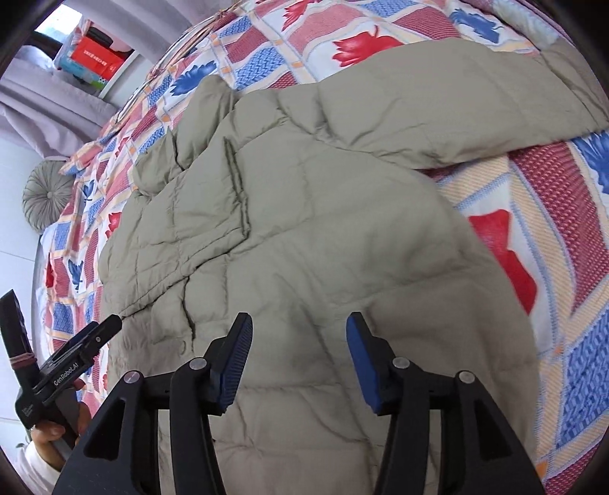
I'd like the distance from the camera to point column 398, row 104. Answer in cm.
The camera is separated from point column 398, row 104 by 14.4 cm.

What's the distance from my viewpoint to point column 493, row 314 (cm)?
From the lens, point column 493, row 314 is about 9.6 cm away.

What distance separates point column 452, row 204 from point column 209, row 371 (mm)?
A string stretched from point column 452, row 204 to point column 209, row 371 would measure 178 mm.

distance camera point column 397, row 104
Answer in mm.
In camera coordinates, point column 397, row 104 has a depth of 144 mm.

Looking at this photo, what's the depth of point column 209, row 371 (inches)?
Seen from the camera, point column 209, row 371 lies at a depth of 2.8 in.

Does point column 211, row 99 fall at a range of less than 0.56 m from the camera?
Yes

